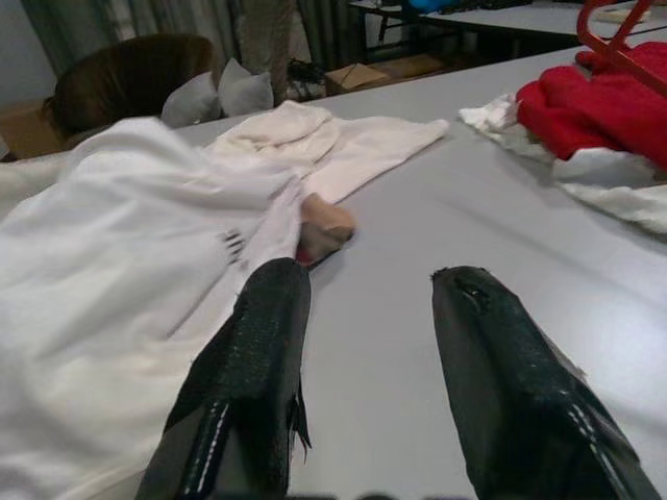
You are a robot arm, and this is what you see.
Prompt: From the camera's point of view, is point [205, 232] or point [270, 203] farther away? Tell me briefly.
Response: The farther one is point [270, 203].

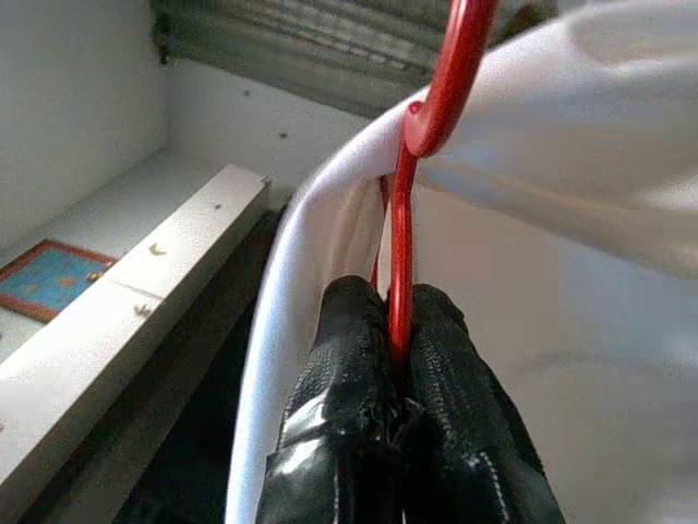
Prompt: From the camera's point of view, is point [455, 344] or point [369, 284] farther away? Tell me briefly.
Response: The farther one is point [369, 284].

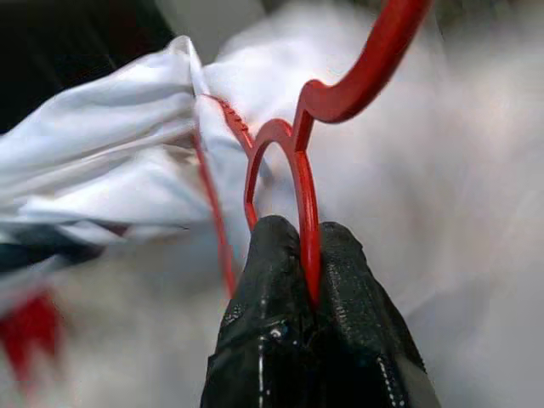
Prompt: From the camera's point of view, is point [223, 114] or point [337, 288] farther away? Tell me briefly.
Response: The farther one is point [223, 114].

